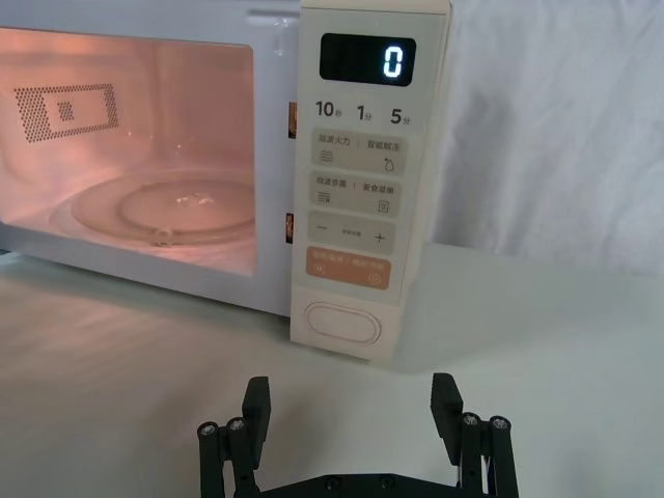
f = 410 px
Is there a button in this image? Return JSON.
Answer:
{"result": true}
